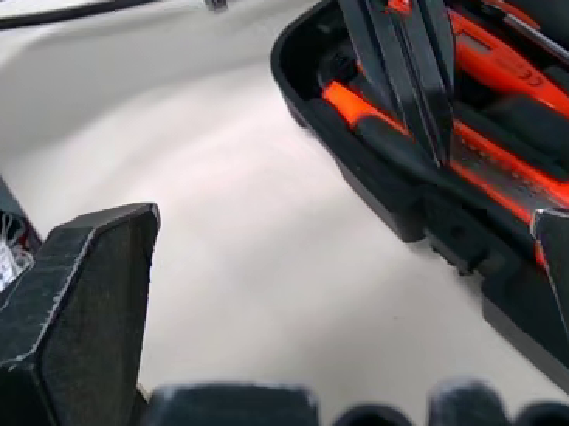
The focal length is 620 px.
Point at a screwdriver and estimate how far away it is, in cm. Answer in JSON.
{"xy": [484, 54], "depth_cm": 23.7}
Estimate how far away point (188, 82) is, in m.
0.287
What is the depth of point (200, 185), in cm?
25.3
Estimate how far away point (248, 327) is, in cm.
21.4
